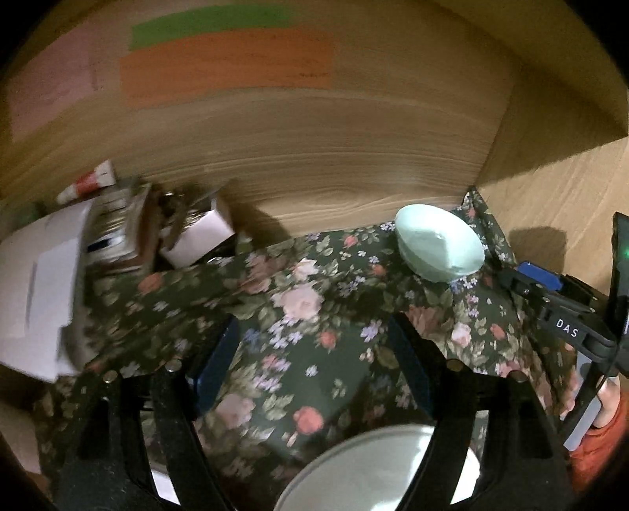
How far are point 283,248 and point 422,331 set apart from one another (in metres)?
0.193

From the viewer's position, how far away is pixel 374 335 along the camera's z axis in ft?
0.813

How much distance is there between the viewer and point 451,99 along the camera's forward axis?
233 mm

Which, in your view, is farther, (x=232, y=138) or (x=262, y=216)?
(x=262, y=216)

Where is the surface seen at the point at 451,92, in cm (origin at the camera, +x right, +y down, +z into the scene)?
(18.1, -21.2, 22.5)

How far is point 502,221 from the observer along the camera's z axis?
32.2 cm

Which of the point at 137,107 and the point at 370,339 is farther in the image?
the point at 370,339

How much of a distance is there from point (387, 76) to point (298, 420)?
359 millimetres

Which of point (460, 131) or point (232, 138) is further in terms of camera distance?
point (460, 131)

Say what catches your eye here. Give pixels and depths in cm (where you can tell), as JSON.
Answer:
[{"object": "red-and-white tube", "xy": [89, 183]}, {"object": "wooden back wall", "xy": [315, 165], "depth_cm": 27.3}, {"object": "white plate", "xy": [374, 464]}]

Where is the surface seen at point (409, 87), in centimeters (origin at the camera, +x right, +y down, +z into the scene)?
(11.2, -19.4, 21.5)

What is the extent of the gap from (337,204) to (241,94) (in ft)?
0.638

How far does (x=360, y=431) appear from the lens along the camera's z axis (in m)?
0.175

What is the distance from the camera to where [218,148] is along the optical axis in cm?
21.9

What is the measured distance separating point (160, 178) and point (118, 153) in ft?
0.196

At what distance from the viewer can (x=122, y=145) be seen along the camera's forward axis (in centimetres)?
16.9

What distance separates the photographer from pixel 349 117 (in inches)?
9.25

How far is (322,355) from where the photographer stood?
0.748ft
